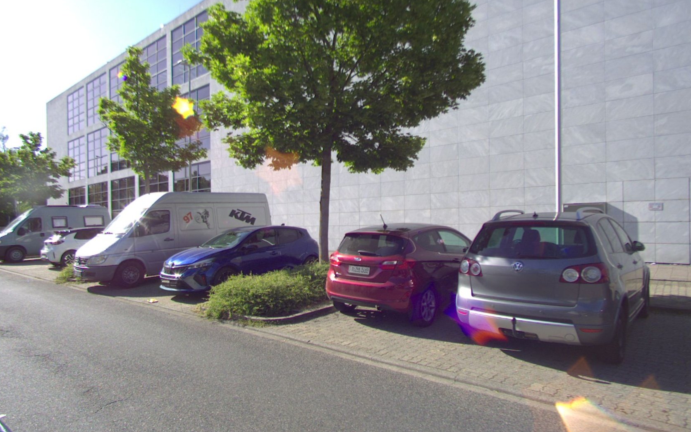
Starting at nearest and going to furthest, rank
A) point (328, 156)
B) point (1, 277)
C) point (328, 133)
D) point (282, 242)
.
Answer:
point (328, 133) → point (328, 156) → point (282, 242) → point (1, 277)

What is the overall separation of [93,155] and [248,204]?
105 ft

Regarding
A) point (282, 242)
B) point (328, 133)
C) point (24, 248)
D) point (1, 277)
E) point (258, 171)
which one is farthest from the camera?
point (258, 171)

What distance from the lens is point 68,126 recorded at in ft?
136

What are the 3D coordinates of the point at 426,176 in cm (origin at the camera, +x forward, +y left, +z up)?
(1652, -319, 153)

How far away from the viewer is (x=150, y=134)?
12.9 meters

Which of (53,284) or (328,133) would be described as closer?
(328,133)

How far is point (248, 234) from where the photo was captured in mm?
9091

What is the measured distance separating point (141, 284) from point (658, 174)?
47.0ft

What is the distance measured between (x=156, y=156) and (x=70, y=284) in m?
4.59

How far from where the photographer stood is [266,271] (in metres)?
7.52

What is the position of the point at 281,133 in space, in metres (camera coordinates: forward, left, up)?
(7.44, 1.16, 1.45)

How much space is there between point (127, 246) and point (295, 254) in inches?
164

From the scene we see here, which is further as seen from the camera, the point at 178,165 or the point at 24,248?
the point at 24,248

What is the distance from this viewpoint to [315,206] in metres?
20.1

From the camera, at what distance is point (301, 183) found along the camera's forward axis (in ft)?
67.9

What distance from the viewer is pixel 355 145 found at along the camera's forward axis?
8.17 meters

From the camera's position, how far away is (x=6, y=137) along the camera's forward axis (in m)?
59.8

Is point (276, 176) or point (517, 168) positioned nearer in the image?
point (517, 168)

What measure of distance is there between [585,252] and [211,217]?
968cm

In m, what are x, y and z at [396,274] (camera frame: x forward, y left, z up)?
(5.79, -0.70, -0.80)

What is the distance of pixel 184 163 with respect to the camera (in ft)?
45.3

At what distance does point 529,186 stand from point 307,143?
9.54m
